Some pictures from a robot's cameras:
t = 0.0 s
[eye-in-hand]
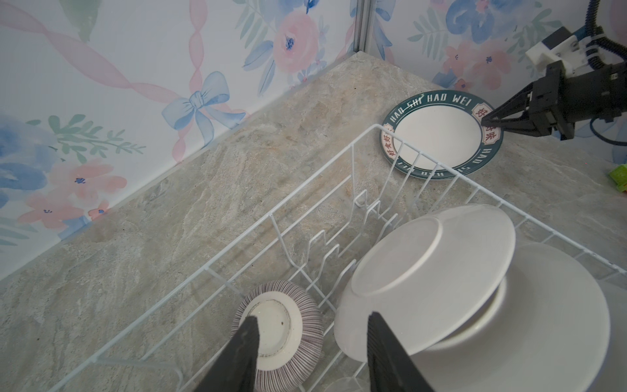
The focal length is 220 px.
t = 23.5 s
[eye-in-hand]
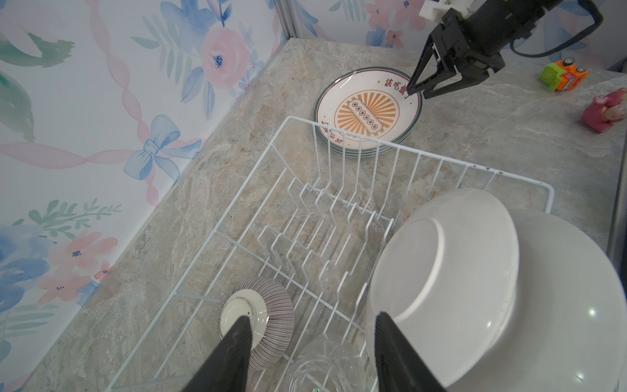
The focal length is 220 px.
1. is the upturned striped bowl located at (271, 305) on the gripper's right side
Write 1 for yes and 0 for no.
0
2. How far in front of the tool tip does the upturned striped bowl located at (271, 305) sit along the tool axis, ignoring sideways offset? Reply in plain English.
Around 13.9 cm forward.
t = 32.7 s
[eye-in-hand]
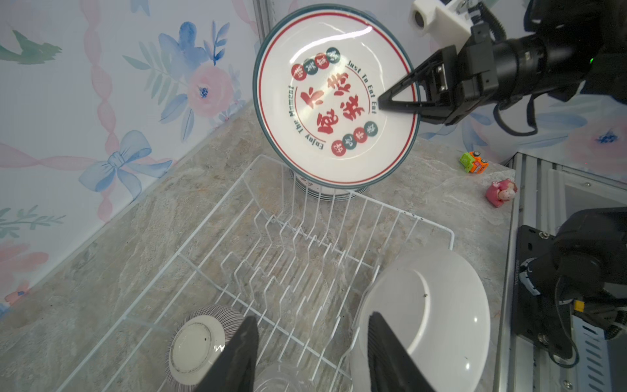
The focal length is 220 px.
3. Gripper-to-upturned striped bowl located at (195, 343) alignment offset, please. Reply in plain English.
13.7 cm left and 17.7 cm down in the gripper frame.
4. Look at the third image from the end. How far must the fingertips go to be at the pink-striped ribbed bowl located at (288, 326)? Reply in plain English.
My estimate: 15.9 cm.
